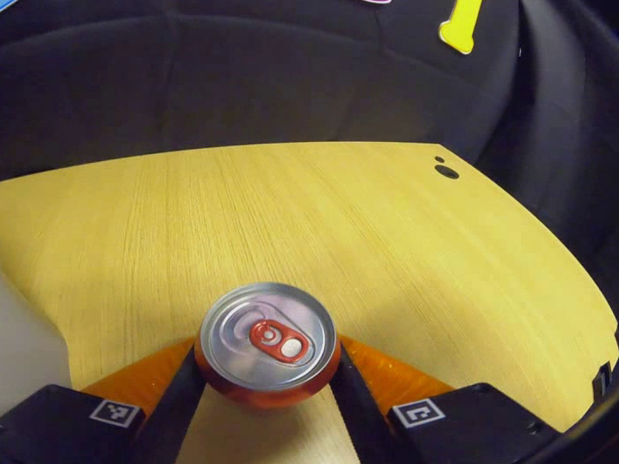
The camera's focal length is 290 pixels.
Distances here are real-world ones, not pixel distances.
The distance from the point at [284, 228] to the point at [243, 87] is 24.6 centimetres.
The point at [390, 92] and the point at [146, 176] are 45.6 centimetres apart.
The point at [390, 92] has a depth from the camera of 45.7 centimetres.
